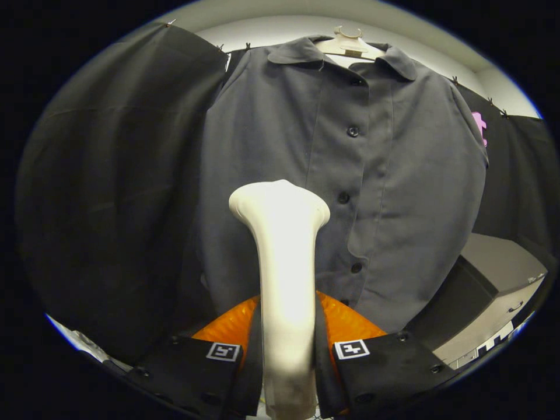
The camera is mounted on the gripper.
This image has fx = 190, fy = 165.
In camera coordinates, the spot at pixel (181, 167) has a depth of 74.5 cm.
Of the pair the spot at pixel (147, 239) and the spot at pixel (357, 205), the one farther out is the spot at pixel (147, 239).
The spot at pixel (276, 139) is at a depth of 23.6 cm.
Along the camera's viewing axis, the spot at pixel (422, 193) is 20.7 cm out.
